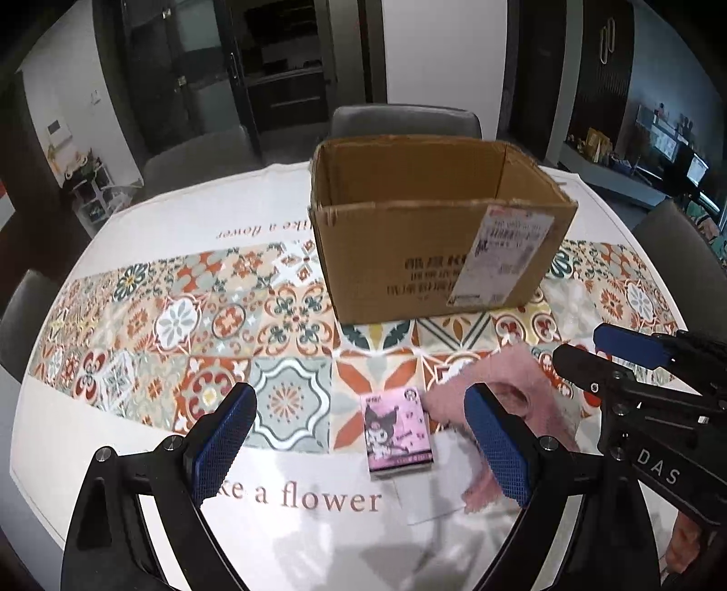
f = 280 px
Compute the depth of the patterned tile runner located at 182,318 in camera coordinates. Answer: 33.2 centimetres.
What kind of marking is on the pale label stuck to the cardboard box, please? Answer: Printed text
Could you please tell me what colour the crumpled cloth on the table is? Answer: Dusty pink
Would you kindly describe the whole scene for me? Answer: A table with a decorative cover stands in an indoor room, with dark chairs around it and cabinets behind. On it are an open cardboard box, a small cartoon-printed box, a crumpled cloth and a pale, flat item. Black gripper parts with blue pads reach in from the bottom and right edges.
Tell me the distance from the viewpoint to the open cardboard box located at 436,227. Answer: 19.8 centimetres.
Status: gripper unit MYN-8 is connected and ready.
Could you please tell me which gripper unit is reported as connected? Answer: MYN-8
